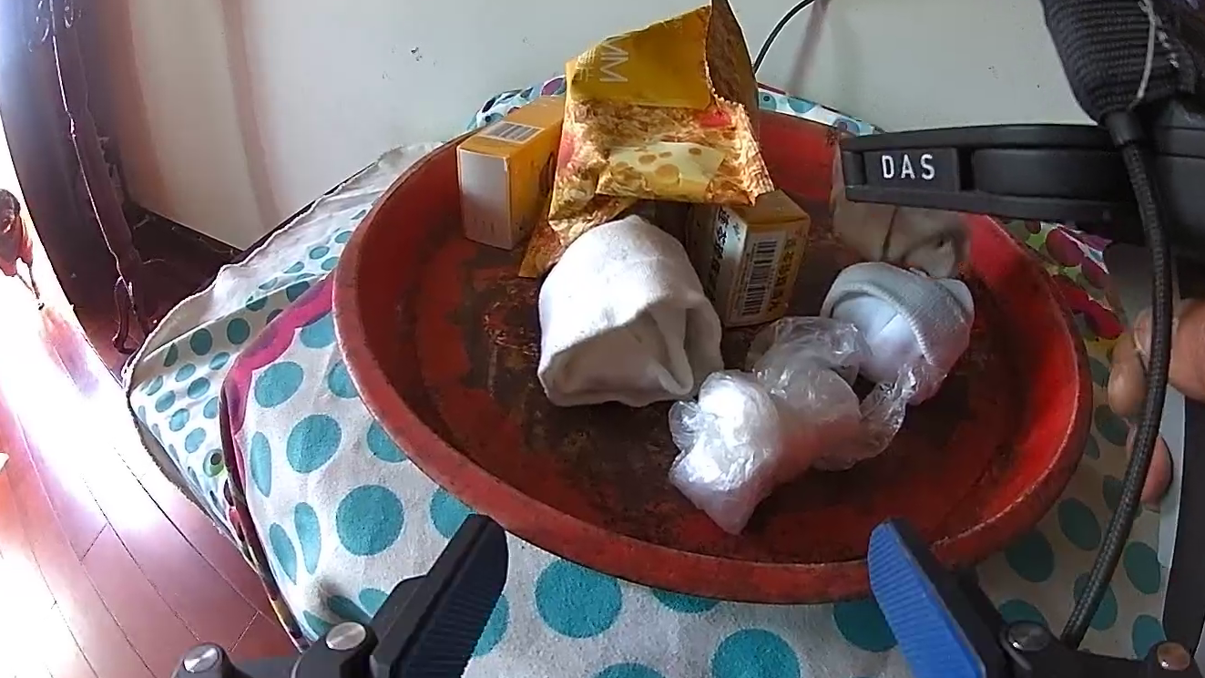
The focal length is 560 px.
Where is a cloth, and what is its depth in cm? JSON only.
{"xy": [628, 318], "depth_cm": 16.7}
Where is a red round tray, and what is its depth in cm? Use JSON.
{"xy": [434, 314], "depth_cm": 22.1}
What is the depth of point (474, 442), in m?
0.179
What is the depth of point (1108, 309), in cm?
30.9
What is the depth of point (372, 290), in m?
0.189
